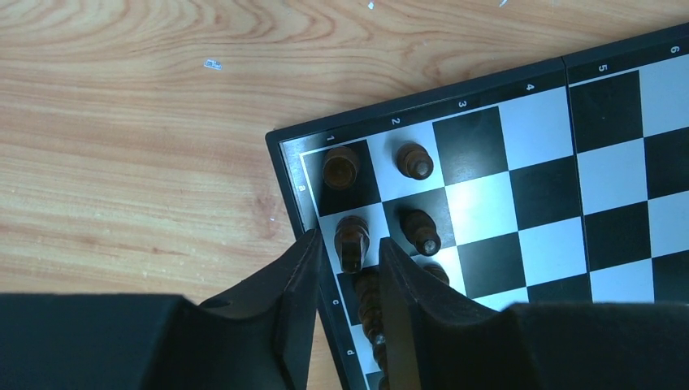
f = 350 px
depth of pixel 49,180
Use centimeters. -> Close to 18.8 cm.
Measure how much further back pixel 107,201 is relative to pixel 406,284. Use centimeters. -> 10.3 cm more distance.
Compute the depth of pixel 19,168 in camera coordinates. Use centimeters. -> Approximately 18.7 cm.
Where along the depth axis is pixel 22,283, counting from the camera? Use centimeters. -> Maybe 20.3 cm.
what depth is pixel 98,95 at
Use centimeters. -> Depth: 17.8 cm.
Give me the depth of pixel 203,201. Use centimeters. -> Somewhere near 19.1 cm.
